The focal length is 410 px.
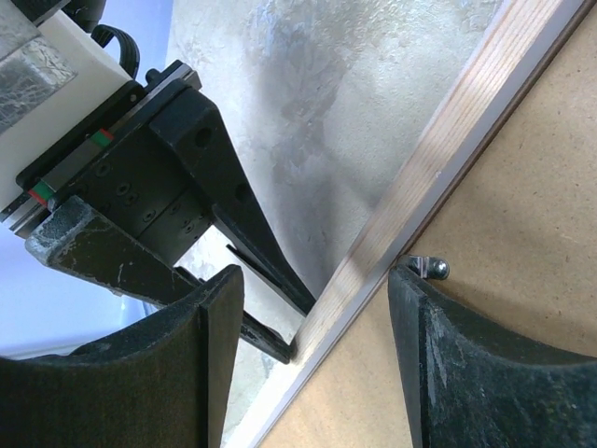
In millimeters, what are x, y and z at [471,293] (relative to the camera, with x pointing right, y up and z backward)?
(55, -22, -126)

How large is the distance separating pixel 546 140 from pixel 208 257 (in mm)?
287

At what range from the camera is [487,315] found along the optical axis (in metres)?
0.12

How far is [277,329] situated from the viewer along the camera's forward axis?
25.1cm

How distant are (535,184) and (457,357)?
6.2cm

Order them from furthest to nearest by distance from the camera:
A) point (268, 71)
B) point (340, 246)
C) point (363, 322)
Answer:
point (268, 71) > point (340, 246) > point (363, 322)

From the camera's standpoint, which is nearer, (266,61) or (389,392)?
(389,392)

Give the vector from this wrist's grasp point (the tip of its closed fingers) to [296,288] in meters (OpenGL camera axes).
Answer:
(-0.008, -0.012, -0.039)

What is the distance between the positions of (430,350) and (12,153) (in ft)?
0.41

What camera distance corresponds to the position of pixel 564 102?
4.01 inches

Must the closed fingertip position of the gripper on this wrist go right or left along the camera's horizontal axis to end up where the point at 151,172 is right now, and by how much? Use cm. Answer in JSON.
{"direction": "left", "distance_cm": 6.0}

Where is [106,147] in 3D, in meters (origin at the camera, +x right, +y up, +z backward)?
(-0.060, 0.024, -0.131)

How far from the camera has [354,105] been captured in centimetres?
18.3

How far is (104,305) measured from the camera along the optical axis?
70.7 centimetres

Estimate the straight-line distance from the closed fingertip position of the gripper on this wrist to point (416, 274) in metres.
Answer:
0.04

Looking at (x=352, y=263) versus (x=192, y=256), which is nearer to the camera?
(x=352, y=263)

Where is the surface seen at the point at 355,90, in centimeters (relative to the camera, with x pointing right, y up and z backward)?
(2.6, 6.0, -18.1)

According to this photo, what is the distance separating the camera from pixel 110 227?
0.432 ft

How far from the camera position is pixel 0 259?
1.857 feet

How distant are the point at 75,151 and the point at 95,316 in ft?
2.21

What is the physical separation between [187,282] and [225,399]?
5.8 centimetres

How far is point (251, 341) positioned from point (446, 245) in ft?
0.32

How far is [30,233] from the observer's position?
13.1 centimetres

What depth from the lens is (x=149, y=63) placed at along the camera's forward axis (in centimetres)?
46.5

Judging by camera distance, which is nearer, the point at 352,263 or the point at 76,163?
the point at 76,163

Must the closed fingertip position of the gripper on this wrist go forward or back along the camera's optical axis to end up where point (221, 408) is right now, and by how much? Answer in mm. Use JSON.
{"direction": "back", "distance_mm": 34}

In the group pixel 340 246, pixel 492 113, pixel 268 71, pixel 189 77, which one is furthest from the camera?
pixel 268 71
